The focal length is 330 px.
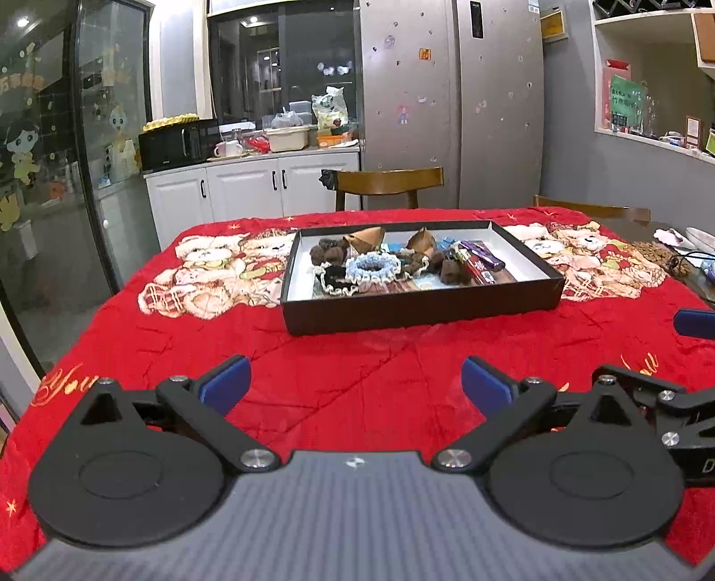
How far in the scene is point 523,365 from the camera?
277 millimetres

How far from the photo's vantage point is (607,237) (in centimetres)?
53.7

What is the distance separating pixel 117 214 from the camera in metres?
1.667

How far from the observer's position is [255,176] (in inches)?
70.82

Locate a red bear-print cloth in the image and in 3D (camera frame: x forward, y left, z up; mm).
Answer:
[357, 380], at (280, 0, -86)

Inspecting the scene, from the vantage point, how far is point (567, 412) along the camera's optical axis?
0.078 m

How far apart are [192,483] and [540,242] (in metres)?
0.623

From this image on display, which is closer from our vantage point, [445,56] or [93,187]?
[445,56]

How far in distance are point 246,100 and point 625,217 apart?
2.338m

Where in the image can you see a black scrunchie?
(335,279)

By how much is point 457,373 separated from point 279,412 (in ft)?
0.506

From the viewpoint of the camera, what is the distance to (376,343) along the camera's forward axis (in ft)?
1.062

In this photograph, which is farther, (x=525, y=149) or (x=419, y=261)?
(x=525, y=149)

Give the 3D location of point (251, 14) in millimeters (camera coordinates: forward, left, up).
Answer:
(1711, 753, 1888)

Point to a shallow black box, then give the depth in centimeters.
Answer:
[415,307], 33.5 centimeters

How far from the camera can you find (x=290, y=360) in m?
0.306

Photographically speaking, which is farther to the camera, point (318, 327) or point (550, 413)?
point (318, 327)

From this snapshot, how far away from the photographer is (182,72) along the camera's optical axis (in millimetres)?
1790

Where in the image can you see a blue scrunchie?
(373, 267)

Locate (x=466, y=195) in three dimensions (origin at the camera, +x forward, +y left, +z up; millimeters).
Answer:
(1548, -533, 420)

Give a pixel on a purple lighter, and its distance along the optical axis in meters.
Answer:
[482, 257], 0.423 meters

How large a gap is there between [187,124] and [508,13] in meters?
1.851
